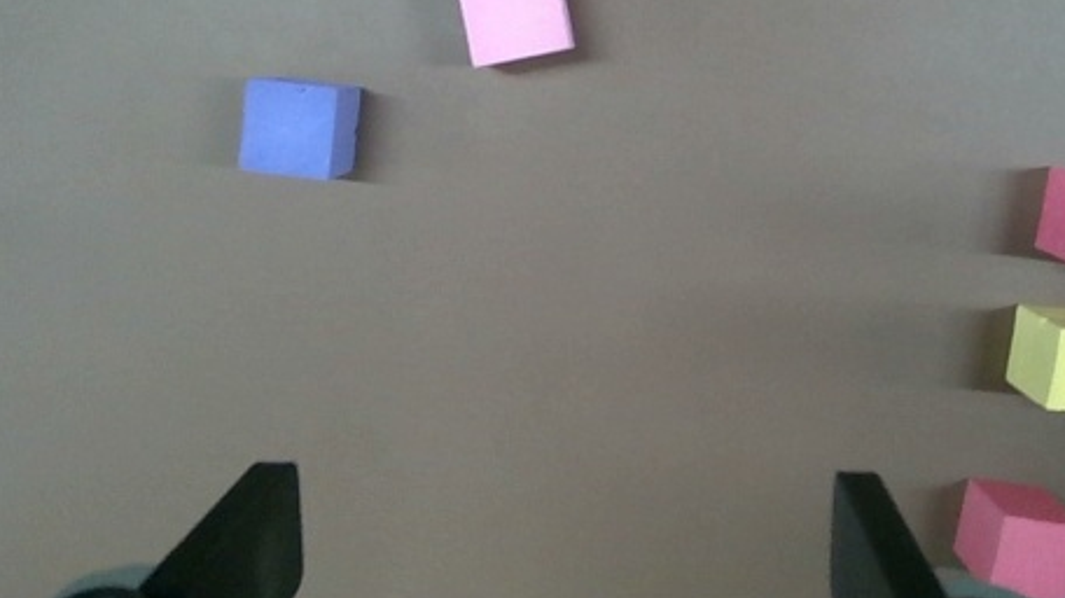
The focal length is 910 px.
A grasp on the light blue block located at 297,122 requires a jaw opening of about seven centimetres.
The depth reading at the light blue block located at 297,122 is fifty-eight centimetres.
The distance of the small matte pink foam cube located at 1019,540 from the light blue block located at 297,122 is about fifty-seven centimetres.
